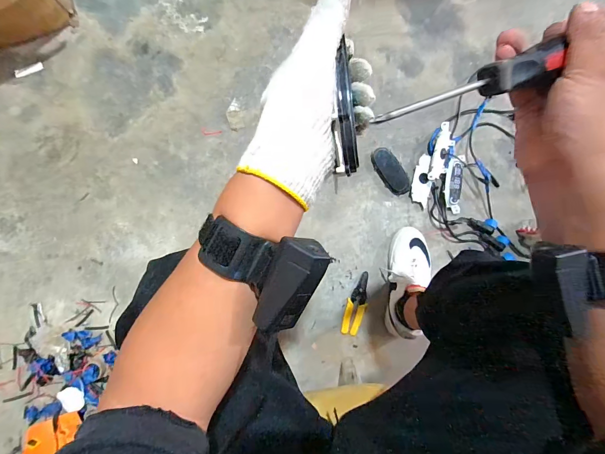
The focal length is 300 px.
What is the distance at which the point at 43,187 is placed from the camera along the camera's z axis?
0.767 meters

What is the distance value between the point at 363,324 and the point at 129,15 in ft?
3.419

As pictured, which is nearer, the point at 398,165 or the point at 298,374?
the point at 298,374

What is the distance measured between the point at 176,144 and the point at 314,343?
632mm

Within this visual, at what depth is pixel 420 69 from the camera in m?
0.883

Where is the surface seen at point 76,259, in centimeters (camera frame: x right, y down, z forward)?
(-56.4, 8.2, 75.7)

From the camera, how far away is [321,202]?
82.6 centimetres

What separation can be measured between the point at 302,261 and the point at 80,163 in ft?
2.788

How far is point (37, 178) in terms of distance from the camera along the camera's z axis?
2.525 ft

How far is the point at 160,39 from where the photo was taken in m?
0.819

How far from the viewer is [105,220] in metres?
0.769

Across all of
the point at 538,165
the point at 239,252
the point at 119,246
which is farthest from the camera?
the point at 119,246

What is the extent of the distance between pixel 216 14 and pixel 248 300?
0.926 metres

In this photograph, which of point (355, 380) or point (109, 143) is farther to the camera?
point (109, 143)

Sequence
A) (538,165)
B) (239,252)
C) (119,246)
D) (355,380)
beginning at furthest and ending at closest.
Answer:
(119,246) → (355,380) → (538,165) → (239,252)

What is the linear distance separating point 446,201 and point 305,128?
28.67 inches

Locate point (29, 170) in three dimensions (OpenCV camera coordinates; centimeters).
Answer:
(-69.2, -14.4, 76.8)

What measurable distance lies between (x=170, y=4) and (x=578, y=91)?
39.29 inches

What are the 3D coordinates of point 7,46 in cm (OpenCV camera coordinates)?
(-79.3, -48.6, 81.5)

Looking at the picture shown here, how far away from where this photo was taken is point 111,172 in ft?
2.600

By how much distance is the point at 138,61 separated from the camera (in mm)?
821

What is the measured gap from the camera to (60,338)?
28.73 inches

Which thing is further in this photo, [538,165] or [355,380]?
[355,380]
